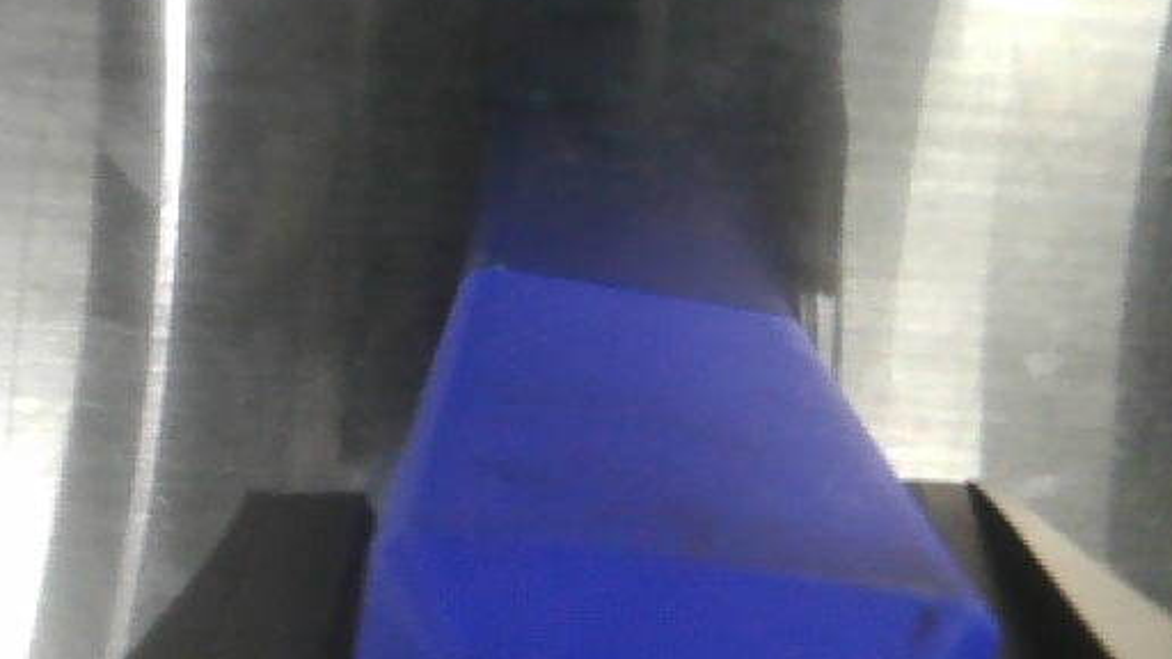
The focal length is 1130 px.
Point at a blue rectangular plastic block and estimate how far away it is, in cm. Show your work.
Location: (669, 614)
Opposite edges: (374, 549), (996, 641)
Apparent size = √((996 - 374)² + (641 - 549)²) = 629 px
True size ≈ 4.1 cm
Depth = focal length · true size / apparent size = 1130 · 4.1 / 629 = 7.4 cm
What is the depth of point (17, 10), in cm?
13.2
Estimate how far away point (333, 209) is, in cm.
14.2
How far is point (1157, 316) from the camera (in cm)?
15.2
